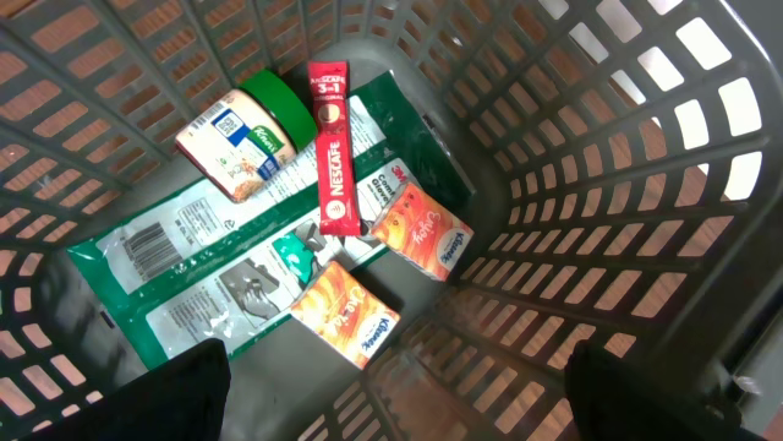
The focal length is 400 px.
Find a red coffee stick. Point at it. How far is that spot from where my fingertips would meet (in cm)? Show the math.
Where the fingertips would meet: pixel (390, 361), depth ~ 9.5 cm
Red coffee stick: pixel (340, 219), depth ~ 32.6 cm
Ahead = object depth - fingertip depth = 32.6 - 9.5 = 23.1 cm
Right of the fingertips ~ -4.3 cm
Down from the fingertips ~ -3.5 cm
Distance = sqrt(ahead**2 + right**2 + down**2) = sqrt(23.1**2 + (-4.3)**2 + (-3.5)**2) = 23.8 cm
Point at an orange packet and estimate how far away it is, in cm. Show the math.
Position in the image: (338, 310)
Opposite edges: (310, 285), (382, 342)
Apparent span = sqrt((382 - 310)**2 + (342 - 285)**2) = 92 px
Actual span ~ 7.2 cm
Depth = focal length * actual span / apparent span = 400 * 7.2 / 92 = 31.3 cm
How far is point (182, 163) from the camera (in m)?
0.32
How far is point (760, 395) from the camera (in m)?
0.12
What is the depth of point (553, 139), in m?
0.30
